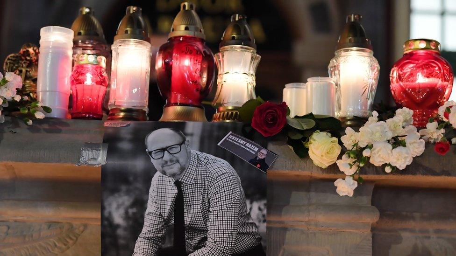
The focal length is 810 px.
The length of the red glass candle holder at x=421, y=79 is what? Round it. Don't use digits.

Sixteen centimetres.

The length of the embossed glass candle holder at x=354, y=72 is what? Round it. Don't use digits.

Twenty-one centimetres.

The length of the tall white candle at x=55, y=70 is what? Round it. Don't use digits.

Seventeen centimetres.

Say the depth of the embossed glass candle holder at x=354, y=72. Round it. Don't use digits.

One hundred fifty-five centimetres.

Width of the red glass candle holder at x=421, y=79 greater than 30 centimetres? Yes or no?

No.

